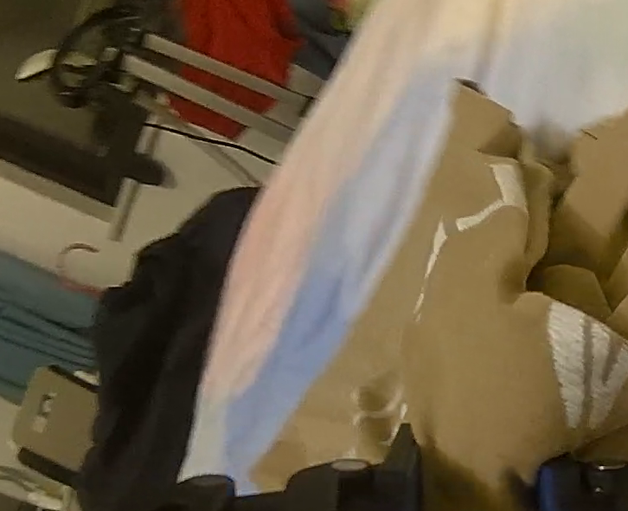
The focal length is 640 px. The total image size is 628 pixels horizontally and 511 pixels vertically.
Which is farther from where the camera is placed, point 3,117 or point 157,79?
point 3,117

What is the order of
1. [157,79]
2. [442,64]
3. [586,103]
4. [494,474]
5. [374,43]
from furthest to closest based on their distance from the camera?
[157,79], [374,43], [442,64], [586,103], [494,474]

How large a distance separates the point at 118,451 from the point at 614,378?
67.8 centimetres

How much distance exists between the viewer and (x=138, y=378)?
681 millimetres

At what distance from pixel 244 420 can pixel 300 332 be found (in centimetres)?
11.5

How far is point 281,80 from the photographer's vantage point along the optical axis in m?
1.36

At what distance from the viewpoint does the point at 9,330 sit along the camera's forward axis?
199.6 centimetres

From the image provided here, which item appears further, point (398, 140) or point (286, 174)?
point (286, 174)

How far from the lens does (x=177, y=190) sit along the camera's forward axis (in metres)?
1.89

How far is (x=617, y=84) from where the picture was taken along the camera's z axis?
0.755 feet

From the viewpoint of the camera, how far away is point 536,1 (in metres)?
0.32

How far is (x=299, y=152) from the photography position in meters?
0.67

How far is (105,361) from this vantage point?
677 millimetres

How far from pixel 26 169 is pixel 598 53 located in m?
2.01

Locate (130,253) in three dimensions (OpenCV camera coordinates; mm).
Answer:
(-586, -11, 1982)

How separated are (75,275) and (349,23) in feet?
3.95

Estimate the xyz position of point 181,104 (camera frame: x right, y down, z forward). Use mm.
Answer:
(-278, -302, 1268)

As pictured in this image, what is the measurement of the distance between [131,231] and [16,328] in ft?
1.77

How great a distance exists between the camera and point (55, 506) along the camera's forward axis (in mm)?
1717

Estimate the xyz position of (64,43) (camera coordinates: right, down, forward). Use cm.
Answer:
(-51.3, -41.2, 116.7)

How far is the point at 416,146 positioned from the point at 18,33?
5.965 feet

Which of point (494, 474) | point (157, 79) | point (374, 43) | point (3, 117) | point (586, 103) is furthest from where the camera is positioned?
point (3, 117)

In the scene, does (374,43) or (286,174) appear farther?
(286,174)
